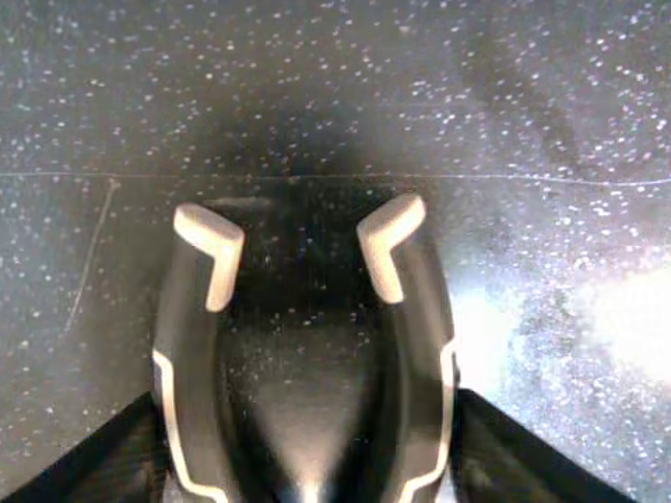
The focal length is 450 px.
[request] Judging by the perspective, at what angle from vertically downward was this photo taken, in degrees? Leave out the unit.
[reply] 13
